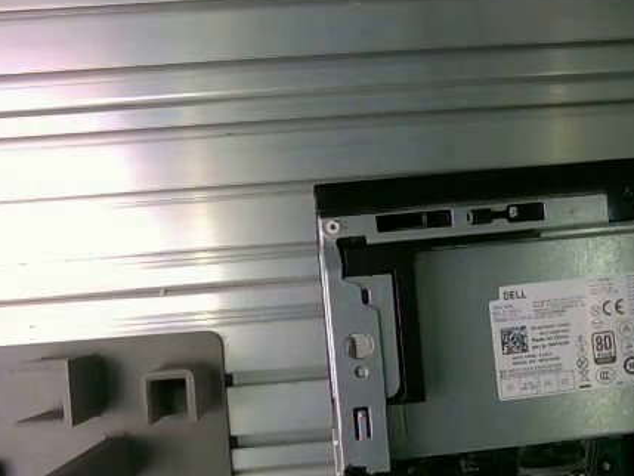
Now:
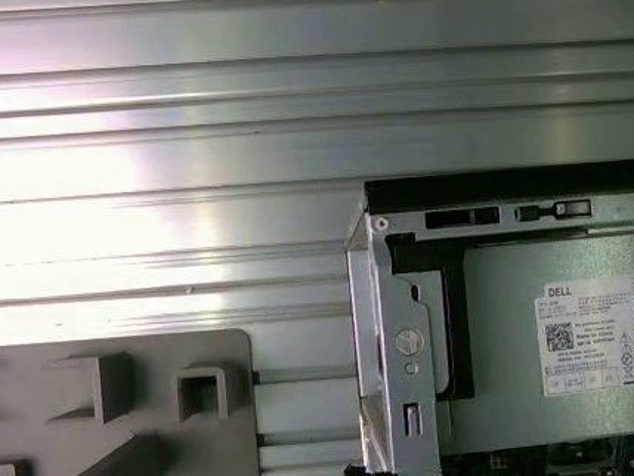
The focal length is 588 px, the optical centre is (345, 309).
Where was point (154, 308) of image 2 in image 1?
[127, 310]
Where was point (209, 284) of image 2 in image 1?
[182, 286]
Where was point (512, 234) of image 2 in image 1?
[464, 237]
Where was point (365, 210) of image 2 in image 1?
[317, 213]
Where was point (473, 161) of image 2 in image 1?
[446, 163]
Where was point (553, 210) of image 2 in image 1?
[506, 213]
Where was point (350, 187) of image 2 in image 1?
hidden
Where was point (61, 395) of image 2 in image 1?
[33, 397]
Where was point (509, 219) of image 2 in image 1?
[461, 222]
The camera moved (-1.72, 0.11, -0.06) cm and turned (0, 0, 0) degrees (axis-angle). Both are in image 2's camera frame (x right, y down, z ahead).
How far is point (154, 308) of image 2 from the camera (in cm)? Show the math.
Same point in image 1: (127, 310)
Lens distortion: small
Corrected for the turn = (127, 310) rotated by (0, 0, 0) degrees = (127, 310)
Disparity in x = 127 - 154 = -27 px
Pixels from centre = 127 - 345 = -218 px
Depth = (focal length * move right - pixels from centre * move ahead) / disparity = (588 * (-1.72) - (-218) * (-0.06)) / (-27) = (-1011.36 - 13.08) / (-27) = -1024.44 / (-27) = 37.9 cm
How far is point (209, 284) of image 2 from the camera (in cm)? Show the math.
Same point in image 1: (182, 286)
Lens distortion: small
Corrected for the turn = (182, 286) rotated by (0, 0, 0) degrees = (182, 286)
Disparity in x = 182 - 209 = -27 px
Pixels from centre = 182 - 345 = -163 px
Depth = (focal length * move right - pixels from centre * move ahead) / disparity = (588 * (-1.72) - (-163) * (-0.06)) / (-27) = (-1011.36 - 9.78) / (-27) = -1021.14 / (-27) = 37.8 cm
